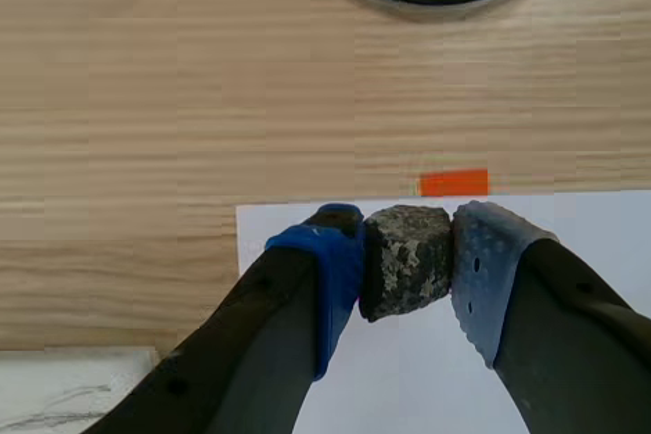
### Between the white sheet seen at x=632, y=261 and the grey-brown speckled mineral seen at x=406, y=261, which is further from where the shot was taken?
The white sheet.

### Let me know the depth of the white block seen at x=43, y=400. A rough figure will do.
15 centimeters.

